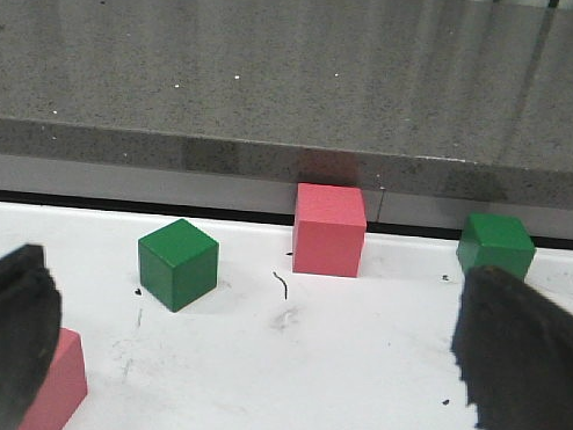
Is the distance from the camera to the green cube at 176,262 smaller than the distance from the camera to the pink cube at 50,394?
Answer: No
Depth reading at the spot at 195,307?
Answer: In this image, the depth of the spot at 195,307 is roughly 0.479 m.
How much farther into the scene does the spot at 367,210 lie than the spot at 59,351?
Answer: With the spot at 59,351 set to zero depth, the spot at 367,210 sits at 0.211 m.
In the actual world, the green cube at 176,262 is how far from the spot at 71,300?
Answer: The distance separating the green cube at 176,262 and the spot at 71,300 is roughly 0.098 m.
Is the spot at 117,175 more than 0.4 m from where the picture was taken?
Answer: Yes
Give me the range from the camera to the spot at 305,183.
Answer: Looking through the camera, the spot at 305,183 is about 0.554 m away.
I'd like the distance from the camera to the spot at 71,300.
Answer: The camera depth at the spot at 71,300 is 0.472 m.
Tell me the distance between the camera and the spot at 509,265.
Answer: The spot at 509,265 lies at roughly 0.521 m from the camera.
